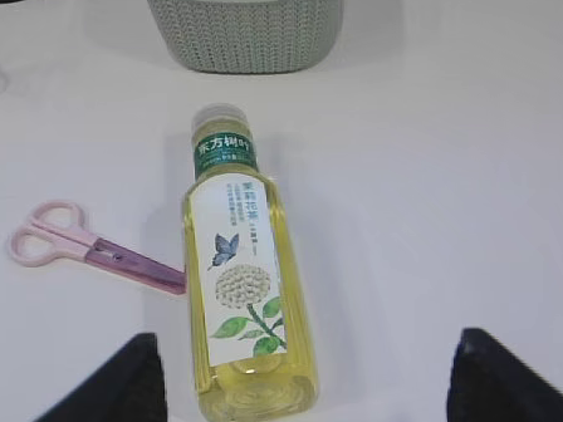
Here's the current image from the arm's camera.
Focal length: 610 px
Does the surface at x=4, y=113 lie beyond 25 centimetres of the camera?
Yes
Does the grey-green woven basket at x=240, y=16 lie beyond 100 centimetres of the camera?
No
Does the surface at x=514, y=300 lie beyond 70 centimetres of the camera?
No
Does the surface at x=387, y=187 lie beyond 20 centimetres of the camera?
Yes
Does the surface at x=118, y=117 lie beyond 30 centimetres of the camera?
Yes
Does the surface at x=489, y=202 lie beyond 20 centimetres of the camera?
Yes
